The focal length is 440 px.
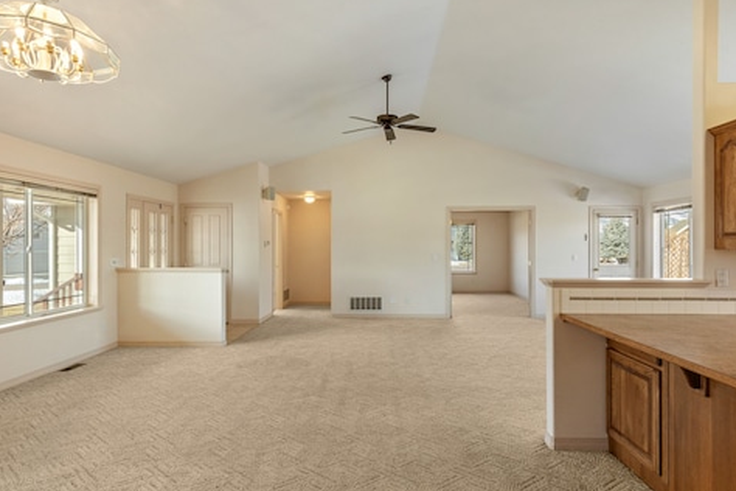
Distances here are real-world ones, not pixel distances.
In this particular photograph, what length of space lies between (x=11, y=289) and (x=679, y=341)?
5.55 meters

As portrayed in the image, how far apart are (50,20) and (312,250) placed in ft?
27.2

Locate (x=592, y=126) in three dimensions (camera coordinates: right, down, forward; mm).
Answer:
(2995, -1590, 5801)

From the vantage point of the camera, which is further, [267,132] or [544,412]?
[267,132]

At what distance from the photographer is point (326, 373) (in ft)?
15.2

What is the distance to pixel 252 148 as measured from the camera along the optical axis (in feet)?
22.0

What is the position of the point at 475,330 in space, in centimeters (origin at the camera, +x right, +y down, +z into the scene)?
(169, 132, 689)

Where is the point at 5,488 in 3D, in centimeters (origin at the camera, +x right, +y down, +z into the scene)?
(-200, 134, 245)

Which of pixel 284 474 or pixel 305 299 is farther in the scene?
pixel 305 299

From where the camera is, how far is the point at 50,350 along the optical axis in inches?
185

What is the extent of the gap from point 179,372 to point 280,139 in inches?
142

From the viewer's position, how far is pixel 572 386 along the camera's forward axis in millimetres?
2889

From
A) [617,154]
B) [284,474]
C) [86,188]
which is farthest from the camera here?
[617,154]

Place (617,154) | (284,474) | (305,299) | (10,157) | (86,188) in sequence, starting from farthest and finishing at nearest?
(305,299), (617,154), (86,188), (10,157), (284,474)

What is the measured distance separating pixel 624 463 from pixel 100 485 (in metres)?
3.07

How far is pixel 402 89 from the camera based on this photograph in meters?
5.95

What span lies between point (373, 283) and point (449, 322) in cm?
152

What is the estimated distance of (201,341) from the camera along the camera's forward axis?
5.88m

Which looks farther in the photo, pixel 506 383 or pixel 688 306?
pixel 506 383

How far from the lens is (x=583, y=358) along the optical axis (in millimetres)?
2887

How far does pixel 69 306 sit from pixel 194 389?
2282 millimetres

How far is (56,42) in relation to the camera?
6.55ft

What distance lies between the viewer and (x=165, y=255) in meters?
7.14
